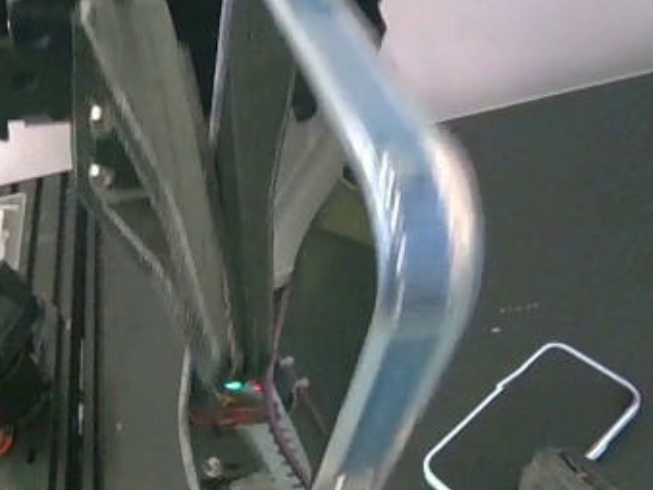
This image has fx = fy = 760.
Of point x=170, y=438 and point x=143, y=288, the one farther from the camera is point x=143, y=288.
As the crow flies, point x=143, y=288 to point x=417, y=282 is 63.9 cm.
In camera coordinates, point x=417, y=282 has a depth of 8.1 cm.
